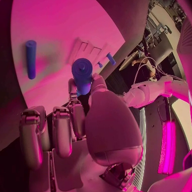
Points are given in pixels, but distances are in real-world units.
From the spot at <132, 33> to the spot at <57, 90> it is 16.2 inches.
Of the spot at <111, 36> and the spot at <83, 38>, the camera is farther from the spot at <111, 36>.
Along the camera's viewing axis, the spot at <139, 114> is 112.6 inches out.
In this photo, of the spot at <132, 33> and the spot at <55, 69>, the one closer to the camera is the spot at <55, 69>.
From the viewpoint of this photo, the spot at <99, 60> is 9.7 inches away.
The estimated depth of the spot at <57, 90> from the camera is 7.9 inches.
